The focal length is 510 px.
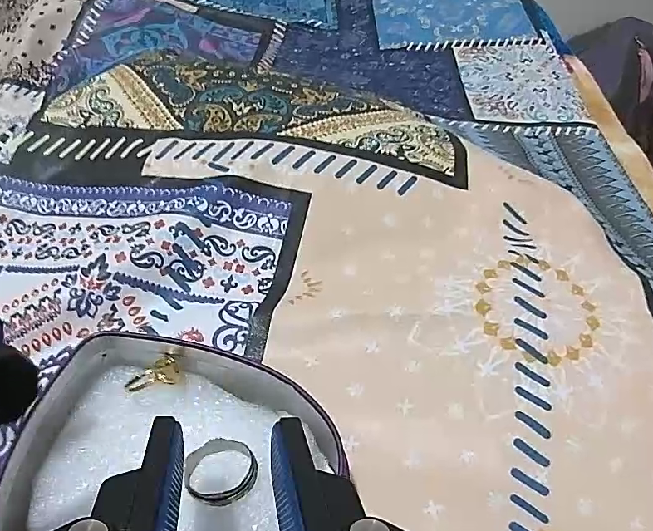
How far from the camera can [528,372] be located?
173mm

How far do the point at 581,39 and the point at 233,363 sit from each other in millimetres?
1415

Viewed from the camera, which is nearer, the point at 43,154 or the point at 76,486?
the point at 76,486

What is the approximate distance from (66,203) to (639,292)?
0.280 metres

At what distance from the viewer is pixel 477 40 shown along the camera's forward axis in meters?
0.521

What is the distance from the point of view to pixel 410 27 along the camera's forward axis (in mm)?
549

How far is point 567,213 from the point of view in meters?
0.249

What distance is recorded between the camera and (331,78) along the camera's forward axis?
498 mm

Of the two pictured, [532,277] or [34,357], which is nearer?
[34,357]

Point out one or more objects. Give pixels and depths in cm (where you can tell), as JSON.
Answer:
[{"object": "gold ring", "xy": [154, 376]}, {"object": "bedspread", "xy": [443, 275], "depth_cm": 20.9}, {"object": "silver ring", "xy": [223, 474]}]

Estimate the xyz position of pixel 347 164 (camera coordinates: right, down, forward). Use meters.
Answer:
(0.011, -0.048, 0.244)

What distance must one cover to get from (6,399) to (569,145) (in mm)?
441

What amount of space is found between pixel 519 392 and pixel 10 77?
0.491m

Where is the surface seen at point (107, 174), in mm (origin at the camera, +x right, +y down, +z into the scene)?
(-109, -48, 242)

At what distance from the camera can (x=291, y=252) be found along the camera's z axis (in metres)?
0.222

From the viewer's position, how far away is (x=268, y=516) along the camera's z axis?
11.7 cm

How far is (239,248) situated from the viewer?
221mm

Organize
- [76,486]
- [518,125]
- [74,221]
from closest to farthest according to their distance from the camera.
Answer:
[76,486] → [74,221] → [518,125]
